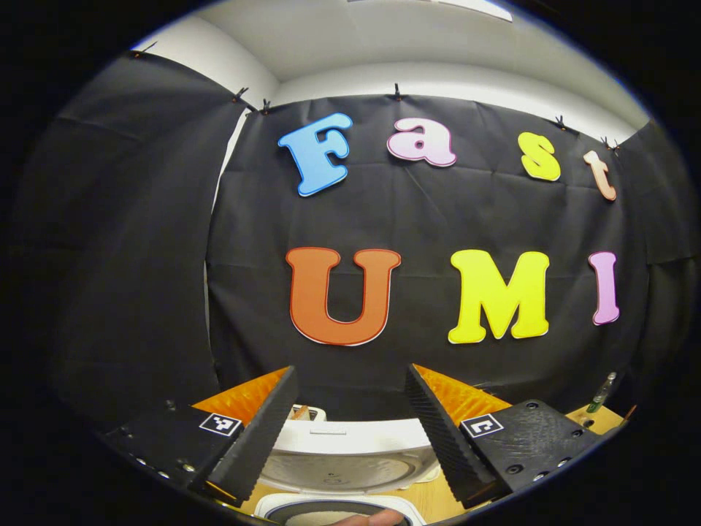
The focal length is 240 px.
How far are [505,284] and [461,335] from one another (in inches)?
8.43

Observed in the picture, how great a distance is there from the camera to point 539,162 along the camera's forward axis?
0.565 metres

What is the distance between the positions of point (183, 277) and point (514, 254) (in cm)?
98.1

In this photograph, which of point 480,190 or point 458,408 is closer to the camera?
point 458,408

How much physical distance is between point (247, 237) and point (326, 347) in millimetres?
439

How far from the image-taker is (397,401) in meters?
0.549

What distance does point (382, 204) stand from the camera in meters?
0.654

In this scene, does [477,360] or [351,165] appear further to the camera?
[351,165]

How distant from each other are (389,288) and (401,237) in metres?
0.166

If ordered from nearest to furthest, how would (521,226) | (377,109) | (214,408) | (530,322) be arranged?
(214,408), (530,322), (521,226), (377,109)

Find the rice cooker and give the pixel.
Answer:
[346, 467]

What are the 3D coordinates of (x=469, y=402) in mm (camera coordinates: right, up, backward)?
(57, -77, -83)

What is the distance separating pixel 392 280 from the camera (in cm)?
61.3

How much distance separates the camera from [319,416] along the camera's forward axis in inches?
17.10

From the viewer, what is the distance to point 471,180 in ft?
2.020

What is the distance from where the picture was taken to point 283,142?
724 millimetres

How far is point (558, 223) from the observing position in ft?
1.765

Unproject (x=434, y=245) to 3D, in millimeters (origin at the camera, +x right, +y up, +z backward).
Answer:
(234, 55, -615)
